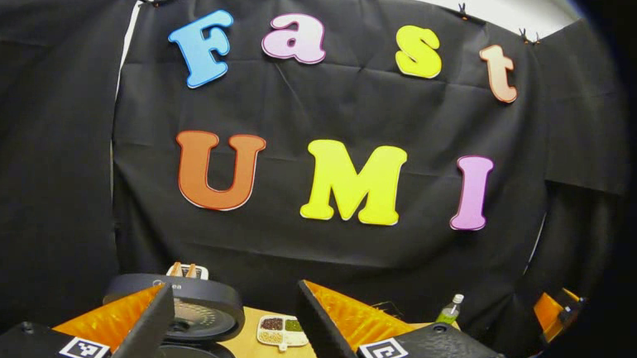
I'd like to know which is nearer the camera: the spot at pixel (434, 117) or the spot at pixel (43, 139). The spot at pixel (43, 139)
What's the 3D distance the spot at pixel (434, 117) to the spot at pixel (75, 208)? About 1.319 meters
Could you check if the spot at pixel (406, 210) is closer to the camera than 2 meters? Yes
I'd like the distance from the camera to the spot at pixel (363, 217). About 0.861 meters
